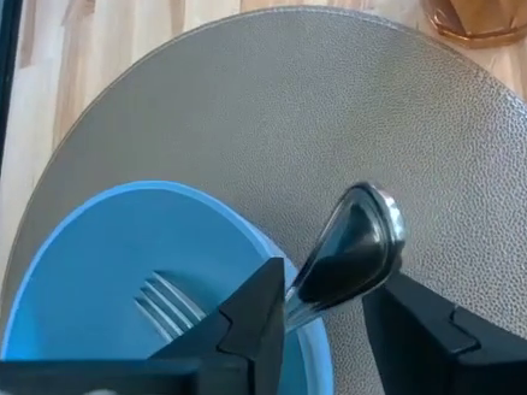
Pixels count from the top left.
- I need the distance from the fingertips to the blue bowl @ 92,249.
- ~0.12 m
